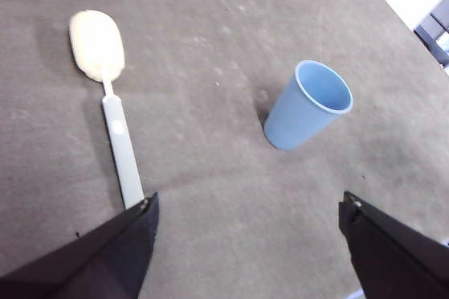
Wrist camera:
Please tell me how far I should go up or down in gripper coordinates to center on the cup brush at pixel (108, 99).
You'd move 3.5 centimeters down.
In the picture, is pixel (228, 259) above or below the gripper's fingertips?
Pixel (228, 259) appears below the gripper's fingertips in the picture.
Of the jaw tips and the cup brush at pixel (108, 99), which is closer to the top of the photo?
The cup brush at pixel (108, 99) is closer to the top edge than the jaw tips.
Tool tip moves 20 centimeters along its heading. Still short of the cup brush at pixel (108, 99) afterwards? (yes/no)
Yes.
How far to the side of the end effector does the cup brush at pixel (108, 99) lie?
I'd say 15.4 centimeters left.
